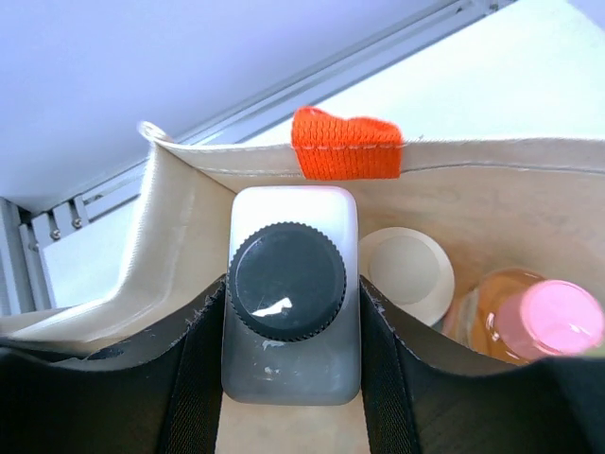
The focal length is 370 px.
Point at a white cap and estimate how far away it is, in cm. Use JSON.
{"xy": [406, 271], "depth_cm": 21.4}
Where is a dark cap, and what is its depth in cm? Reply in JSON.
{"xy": [289, 284], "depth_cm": 10.1}
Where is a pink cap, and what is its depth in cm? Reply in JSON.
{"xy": [559, 319], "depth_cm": 14.8}
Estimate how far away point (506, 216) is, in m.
0.181
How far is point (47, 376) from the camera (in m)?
0.041
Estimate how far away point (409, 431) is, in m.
0.070
